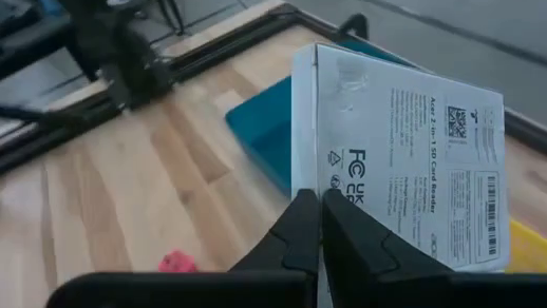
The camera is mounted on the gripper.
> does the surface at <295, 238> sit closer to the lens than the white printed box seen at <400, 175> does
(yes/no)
yes
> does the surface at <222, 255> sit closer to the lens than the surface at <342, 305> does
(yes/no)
no
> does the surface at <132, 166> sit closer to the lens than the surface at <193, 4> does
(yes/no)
yes
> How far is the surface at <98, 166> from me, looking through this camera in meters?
0.594 metres
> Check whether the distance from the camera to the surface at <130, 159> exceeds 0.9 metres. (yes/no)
no
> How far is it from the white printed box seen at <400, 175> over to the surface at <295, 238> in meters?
0.064 metres
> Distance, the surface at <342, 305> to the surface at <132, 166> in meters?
0.554 metres
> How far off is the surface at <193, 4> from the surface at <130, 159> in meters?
2.944 metres
